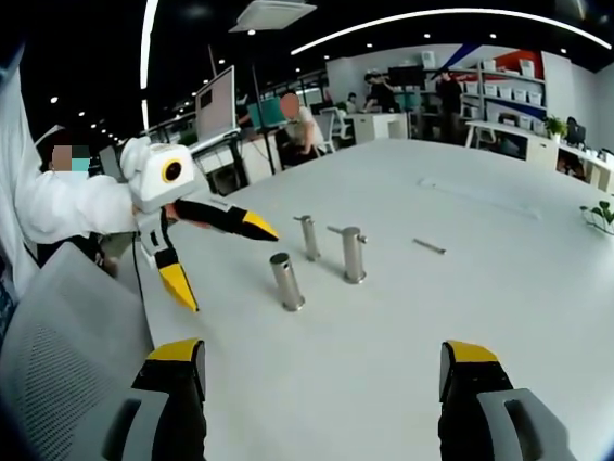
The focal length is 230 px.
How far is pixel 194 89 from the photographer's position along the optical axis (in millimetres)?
3873

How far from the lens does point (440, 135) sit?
11.857 feet

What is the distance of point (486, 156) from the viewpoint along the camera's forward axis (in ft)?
2.17

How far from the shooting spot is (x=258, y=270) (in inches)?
12.29

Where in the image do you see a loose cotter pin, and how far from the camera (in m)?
(427, 247), 0.284 m

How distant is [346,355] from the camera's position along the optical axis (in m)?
0.18

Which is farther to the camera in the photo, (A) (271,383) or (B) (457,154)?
(B) (457,154)

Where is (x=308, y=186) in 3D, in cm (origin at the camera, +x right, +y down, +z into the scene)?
(0.4, -11.4, 58.5)

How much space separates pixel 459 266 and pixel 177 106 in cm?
550.9

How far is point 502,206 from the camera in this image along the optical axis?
0.34 metres

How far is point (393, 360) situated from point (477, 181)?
52.1cm

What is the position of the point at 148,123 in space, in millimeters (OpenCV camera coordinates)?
(-3435, -2384, 3737)

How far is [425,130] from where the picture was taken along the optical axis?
3810 mm

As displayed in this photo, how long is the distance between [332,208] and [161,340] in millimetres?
364

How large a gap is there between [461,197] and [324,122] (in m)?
2.52

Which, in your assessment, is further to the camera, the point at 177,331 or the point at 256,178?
the point at 256,178

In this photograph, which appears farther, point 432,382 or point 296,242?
point 296,242

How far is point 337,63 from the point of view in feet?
15.66
